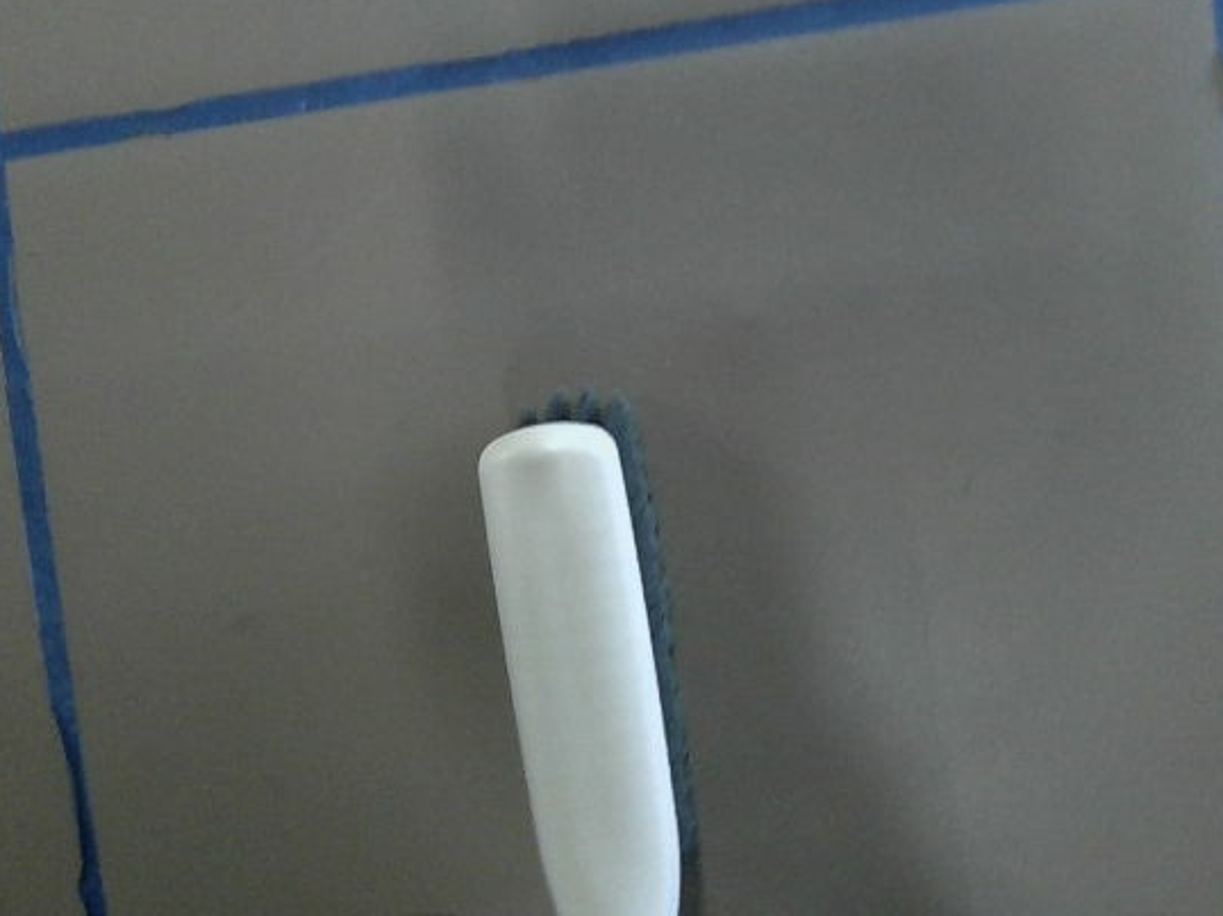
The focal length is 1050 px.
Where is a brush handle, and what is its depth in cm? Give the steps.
Pixel: (555, 505)
Opposite edges: (512, 684), (654, 662)
Size in the image = √((654 − 512)² + (684 − 662)²) = 144 px
Real size ≈ 3.9 cm
Distance = focal length × real size ÷ size in the image = 1050 × 3.9 ÷ 144 = 28.4 cm
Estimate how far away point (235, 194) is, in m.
0.348
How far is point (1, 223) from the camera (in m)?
0.358
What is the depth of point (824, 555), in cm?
33.3
